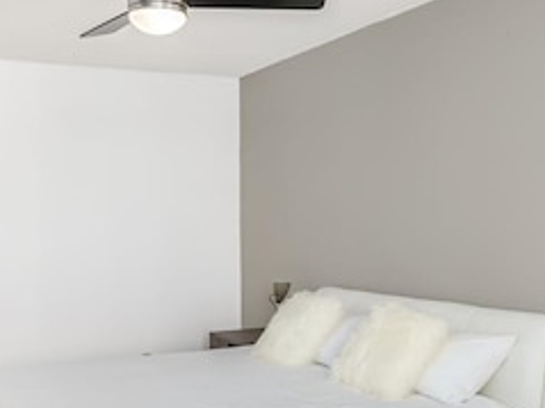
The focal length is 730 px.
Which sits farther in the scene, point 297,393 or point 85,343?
point 85,343

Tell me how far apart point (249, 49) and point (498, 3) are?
1.86 metres

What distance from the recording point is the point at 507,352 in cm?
330

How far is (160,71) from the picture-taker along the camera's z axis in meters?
5.72

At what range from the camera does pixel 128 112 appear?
561cm

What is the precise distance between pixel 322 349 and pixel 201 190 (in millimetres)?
2384

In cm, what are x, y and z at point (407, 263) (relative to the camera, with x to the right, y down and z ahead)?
(76, 35, 434)

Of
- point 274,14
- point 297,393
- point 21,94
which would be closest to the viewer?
point 297,393

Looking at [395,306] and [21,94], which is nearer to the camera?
[395,306]

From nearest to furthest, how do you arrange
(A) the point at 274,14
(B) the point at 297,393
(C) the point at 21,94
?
(B) the point at 297,393 < (A) the point at 274,14 < (C) the point at 21,94

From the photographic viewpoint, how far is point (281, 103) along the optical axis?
18.1 ft

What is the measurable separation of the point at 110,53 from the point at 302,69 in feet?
4.45

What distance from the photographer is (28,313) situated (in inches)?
204

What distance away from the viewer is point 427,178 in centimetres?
419

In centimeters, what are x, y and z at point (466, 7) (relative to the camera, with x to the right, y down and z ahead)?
(98, -101, 394)

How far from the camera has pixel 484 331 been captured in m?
3.52

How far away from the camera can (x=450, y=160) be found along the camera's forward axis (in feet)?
13.3

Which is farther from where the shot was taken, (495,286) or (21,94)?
(21,94)

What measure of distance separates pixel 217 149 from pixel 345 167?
4.92ft

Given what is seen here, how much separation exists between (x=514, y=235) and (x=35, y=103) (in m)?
3.39

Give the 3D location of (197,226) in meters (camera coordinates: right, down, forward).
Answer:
(-0.63, 0.19, 5.91)

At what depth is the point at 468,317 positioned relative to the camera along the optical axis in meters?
3.63

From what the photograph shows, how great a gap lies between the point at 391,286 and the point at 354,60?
1448 millimetres
